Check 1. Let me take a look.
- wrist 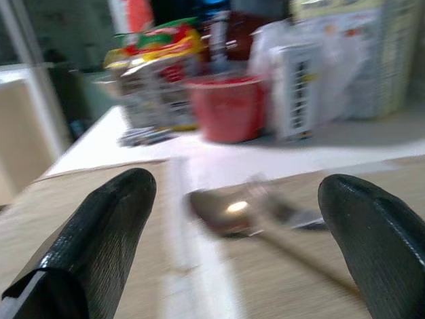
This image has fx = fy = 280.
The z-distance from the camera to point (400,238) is 0.062 meters.
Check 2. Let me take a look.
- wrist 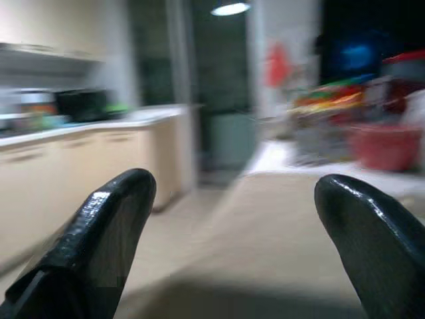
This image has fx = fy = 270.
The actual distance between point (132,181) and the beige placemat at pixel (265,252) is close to 0.216 meters.
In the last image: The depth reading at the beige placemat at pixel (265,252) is 0.266 meters.
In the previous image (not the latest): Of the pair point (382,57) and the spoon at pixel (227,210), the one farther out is point (382,57).
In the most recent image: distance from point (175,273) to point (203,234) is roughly 0.072 meters
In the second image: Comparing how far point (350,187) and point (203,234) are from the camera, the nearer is point (350,187).
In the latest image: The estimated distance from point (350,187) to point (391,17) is 0.931 meters.
